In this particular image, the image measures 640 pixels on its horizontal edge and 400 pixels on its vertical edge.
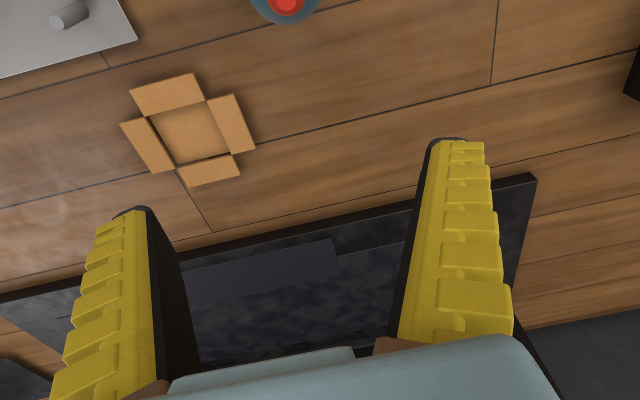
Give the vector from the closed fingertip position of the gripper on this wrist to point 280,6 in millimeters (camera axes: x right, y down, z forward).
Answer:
(-13, -118, 68)

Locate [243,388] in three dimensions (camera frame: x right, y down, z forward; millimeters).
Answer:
(-11, 27, 49)

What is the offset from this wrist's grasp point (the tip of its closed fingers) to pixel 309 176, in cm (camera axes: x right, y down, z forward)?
(-0.5, -3.6, 37.9)

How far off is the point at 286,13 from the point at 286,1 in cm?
1.8

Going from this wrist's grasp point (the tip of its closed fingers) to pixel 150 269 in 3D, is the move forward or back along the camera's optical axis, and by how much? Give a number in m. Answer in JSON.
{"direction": "back", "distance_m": 0.040}

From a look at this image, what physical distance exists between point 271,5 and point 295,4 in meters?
0.023

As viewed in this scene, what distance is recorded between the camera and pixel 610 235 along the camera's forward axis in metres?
0.679

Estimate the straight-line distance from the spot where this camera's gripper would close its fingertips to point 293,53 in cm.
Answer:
31.5

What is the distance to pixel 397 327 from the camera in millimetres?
67

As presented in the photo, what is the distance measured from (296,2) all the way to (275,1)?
1.3cm

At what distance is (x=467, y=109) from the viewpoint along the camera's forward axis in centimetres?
47.2

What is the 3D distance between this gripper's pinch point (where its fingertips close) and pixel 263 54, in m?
0.316

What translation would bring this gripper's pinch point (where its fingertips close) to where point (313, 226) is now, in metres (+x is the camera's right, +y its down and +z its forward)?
(0.000, 0.042, 0.422)

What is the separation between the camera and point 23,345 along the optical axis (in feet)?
2.408

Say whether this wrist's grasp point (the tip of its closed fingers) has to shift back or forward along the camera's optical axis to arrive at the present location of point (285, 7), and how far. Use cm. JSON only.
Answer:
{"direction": "forward", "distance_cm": 6.8}

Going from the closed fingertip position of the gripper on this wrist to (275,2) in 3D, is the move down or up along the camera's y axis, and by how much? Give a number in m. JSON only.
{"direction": "up", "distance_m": 0.124}

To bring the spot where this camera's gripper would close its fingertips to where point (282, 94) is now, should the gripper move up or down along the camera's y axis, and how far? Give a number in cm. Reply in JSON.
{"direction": "up", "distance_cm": 13.4}

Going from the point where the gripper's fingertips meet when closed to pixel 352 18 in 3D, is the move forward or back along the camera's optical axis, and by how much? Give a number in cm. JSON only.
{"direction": "forward", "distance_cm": 24.5}

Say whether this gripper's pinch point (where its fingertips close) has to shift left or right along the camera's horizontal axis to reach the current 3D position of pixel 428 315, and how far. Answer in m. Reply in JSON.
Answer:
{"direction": "right", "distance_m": 0.031}

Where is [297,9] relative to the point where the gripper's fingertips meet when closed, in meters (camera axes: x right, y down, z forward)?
(-0.004, -0.125, 0.084)
